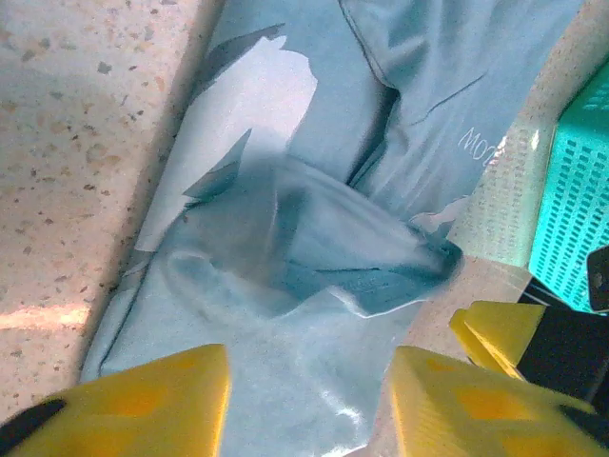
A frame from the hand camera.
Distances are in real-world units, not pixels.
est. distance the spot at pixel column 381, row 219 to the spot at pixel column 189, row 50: 0.119m.
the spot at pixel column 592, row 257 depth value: 0.251m.
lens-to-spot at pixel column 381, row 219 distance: 0.189m.
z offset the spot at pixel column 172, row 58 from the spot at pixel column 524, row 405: 0.042m.
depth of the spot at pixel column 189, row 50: 0.107m.
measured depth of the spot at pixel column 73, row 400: 0.064m.
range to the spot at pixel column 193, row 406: 0.071m.
